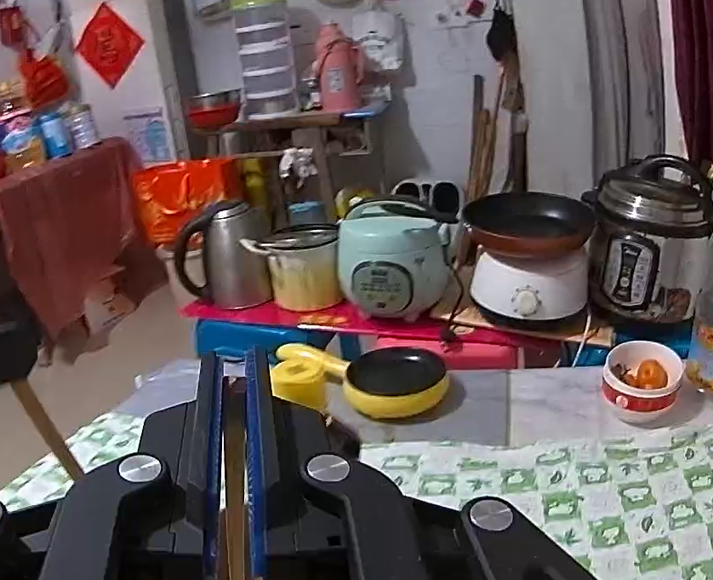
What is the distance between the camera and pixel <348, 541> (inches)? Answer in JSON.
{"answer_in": 2.7}
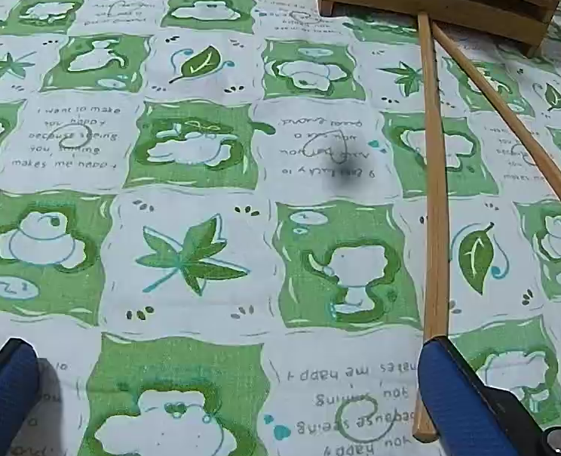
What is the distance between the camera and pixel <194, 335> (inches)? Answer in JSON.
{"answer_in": 4.6}
